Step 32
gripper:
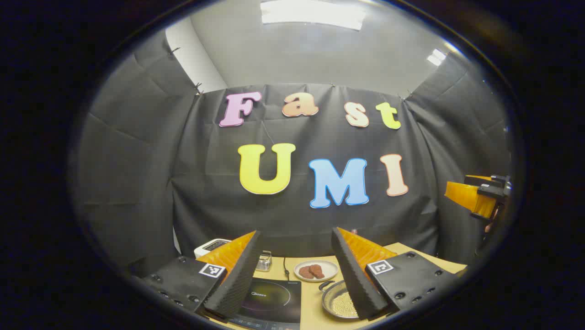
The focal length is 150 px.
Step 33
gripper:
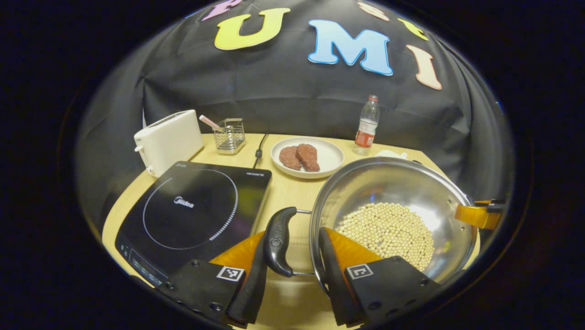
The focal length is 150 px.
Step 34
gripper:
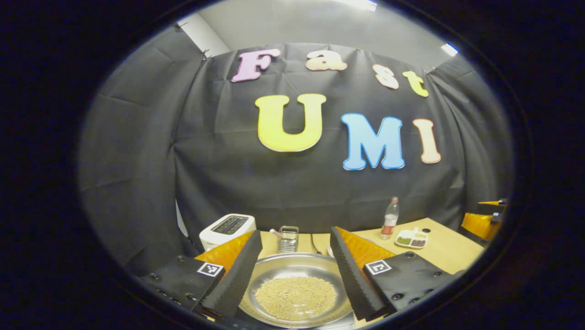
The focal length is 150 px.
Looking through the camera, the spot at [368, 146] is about 624 mm away.
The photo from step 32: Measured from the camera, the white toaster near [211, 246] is 494 mm away.
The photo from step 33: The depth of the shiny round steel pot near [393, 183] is 219 mm.
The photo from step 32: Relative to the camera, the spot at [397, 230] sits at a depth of 694 mm.
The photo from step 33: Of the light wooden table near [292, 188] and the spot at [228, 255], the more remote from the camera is the light wooden table near [292, 188].
